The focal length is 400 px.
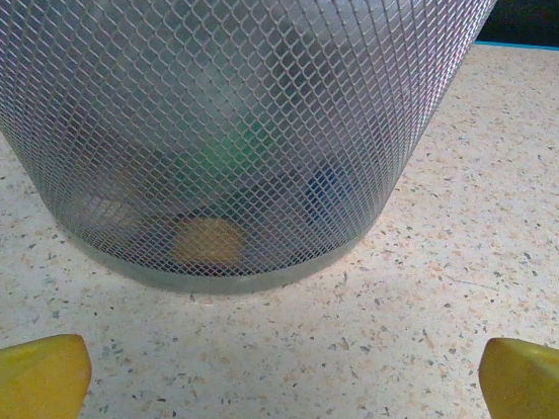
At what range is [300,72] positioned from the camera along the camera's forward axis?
0.10m

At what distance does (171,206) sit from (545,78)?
0.40 metres

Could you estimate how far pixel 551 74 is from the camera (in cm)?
38.0

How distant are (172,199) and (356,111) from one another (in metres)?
0.06

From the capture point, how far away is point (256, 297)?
0.19 meters

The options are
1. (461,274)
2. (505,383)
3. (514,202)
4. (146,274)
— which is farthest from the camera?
(514,202)

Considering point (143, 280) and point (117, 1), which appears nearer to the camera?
point (117, 1)

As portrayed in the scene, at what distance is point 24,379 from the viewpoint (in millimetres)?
72

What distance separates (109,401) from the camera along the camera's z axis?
0.15m

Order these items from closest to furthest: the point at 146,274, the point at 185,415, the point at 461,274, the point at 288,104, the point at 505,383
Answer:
the point at 505,383, the point at 288,104, the point at 185,415, the point at 146,274, the point at 461,274

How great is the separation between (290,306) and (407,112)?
10.3cm

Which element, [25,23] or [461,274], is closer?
[25,23]

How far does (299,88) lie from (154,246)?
8.4 centimetres

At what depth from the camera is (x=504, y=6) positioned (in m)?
0.42

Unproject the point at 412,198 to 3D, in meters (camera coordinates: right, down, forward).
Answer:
(0.083, -0.007, 0.245)

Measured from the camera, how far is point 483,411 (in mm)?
163

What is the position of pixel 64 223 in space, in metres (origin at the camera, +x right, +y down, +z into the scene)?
(-0.097, 0.006, 0.175)

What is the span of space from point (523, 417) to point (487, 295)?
13.8 cm

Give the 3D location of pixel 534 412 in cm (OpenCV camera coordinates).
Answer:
(4.9, 3.9, 7.4)

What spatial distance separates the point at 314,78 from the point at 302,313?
0.12m

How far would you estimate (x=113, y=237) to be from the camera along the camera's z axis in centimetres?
15.6

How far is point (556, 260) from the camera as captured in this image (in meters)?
0.22

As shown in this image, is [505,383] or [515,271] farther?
[515,271]
